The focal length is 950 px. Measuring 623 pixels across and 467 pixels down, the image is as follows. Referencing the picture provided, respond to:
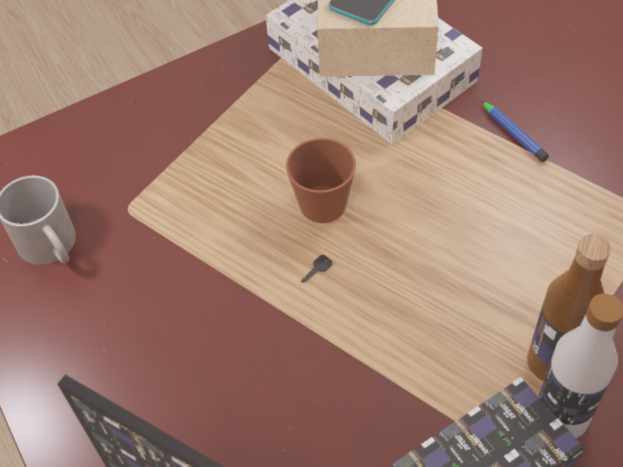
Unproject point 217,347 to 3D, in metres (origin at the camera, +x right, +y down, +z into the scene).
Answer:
(-0.110, 0.133, 1.110)

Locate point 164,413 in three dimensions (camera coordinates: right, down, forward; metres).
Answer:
(-0.165, 0.202, 1.064)

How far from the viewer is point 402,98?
123.3 cm

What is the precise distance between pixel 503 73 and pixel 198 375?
61.4 cm

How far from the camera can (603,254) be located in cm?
88.6

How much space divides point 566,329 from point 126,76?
1.611 m

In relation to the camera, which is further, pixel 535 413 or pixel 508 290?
pixel 508 290

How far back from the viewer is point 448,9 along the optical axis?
1422 mm

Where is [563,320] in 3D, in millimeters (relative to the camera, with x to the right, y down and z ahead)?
(254, 87, 955)

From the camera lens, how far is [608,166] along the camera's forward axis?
48.78 inches

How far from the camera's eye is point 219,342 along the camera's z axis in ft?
3.652

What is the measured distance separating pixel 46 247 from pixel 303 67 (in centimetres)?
44.0

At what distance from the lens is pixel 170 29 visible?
2.415 meters

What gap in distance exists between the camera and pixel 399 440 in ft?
3.392

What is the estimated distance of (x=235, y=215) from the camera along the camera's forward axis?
121.7 centimetres

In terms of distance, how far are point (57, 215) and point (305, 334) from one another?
1.089 ft

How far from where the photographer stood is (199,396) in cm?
107.4

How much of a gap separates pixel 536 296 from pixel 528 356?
3.50 inches

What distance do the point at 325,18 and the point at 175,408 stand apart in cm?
51.7
